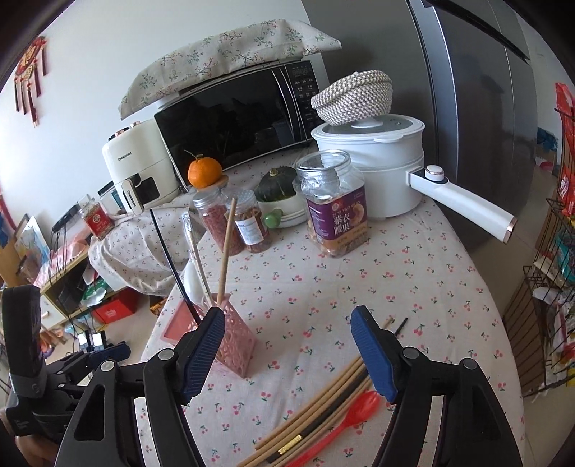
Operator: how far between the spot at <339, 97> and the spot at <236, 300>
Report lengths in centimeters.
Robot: Just about 41.1 cm.
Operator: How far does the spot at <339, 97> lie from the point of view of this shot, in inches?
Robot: Looks like 12.7 in.
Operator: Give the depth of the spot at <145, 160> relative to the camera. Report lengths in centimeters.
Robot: That's 52.6 cm.
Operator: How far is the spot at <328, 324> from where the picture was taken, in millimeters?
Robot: 292 mm or so.
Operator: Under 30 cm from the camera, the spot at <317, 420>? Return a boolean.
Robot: True
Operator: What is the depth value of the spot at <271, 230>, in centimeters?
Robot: Approximately 49.9 cm.
